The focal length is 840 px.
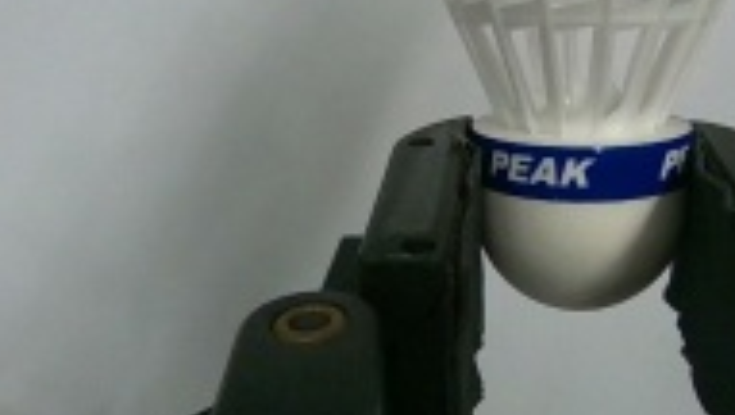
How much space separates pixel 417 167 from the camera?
0.310ft

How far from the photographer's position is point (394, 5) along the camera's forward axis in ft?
0.846

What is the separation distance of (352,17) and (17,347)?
0.446 feet

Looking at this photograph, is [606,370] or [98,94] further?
[98,94]

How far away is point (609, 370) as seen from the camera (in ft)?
0.780

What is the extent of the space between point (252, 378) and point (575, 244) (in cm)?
4.2

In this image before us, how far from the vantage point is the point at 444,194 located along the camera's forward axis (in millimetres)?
87

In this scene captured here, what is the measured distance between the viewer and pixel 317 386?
0.065 m

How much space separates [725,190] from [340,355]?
4.5 cm

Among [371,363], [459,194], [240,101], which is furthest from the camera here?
[240,101]

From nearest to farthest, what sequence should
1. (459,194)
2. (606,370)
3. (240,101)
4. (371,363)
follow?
(371,363)
(459,194)
(606,370)
(240,101)

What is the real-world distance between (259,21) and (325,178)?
5.3cm

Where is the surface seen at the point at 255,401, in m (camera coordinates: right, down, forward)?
(-0.008, 0.014, 0.064)

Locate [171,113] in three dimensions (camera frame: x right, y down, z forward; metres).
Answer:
(-0.057, -0.029, 0.261)

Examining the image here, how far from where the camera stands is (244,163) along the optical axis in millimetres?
257

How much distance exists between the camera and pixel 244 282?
0.829 ft

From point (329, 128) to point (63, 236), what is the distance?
0.083 metres

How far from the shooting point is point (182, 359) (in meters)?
0.252

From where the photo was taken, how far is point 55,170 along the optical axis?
26.3 centimetres

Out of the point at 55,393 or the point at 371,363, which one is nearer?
the point at 371,363

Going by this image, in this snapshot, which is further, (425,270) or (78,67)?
(78,67)

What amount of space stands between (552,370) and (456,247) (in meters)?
0.170

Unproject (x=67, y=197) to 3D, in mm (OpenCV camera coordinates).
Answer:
(-86, -3, 262)
